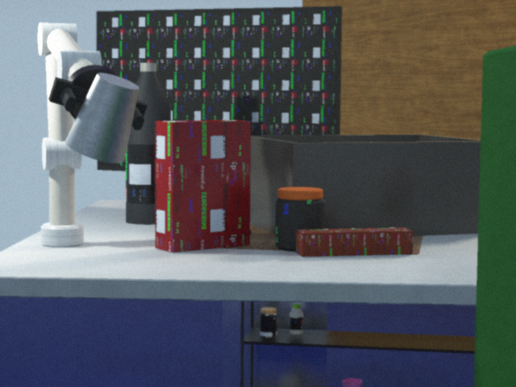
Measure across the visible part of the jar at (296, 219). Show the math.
Physical size: about 7.8 cm
Endpoints: (276, 219), (323, 219)
Apparent size = 323 - 276 = 47 px
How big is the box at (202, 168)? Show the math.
Physical size: about 21.1 cm
Endpoints: (202, 120), (202, 249)
Apparent size = 249 - 120 = 129 px
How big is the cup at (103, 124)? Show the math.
Physical size: about 10.9 cm
Endpoints: (92, 158), (119, 78)
Apparent size = sqrt((119 - 92)^2 + (158 - 78)^2) = 84 px
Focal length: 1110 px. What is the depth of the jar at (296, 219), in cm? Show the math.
Depth = focal length * physical size / apparent size = 1110 * 7.8 / 47 = 184.2 cm
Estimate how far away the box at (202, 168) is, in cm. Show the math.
Depth = focal length * physical size / apparent size = 1110 * 21.1 / 129 = 181.6 cm
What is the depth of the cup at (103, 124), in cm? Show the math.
Depth = focal length * physical size / apparent size = 1110 * 10.9 / 84 = 144.0 cm
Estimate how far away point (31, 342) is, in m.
5.204
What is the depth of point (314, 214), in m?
1.806
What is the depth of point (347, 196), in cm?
196.7
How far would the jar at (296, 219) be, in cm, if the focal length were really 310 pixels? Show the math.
Depth = focal length * physical size / apparent size = 310 * 7.8 / 47 = 51.4 cm
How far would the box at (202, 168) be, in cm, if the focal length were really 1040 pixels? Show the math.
Depth = focal length * physical size / apparent size = 1040 * 21.1 / 129 = 170.1 cm
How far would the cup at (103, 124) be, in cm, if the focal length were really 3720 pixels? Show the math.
Depth = focal length * physical size / apparent size = 3720 * 10.9 / 84 = 482.7 cm
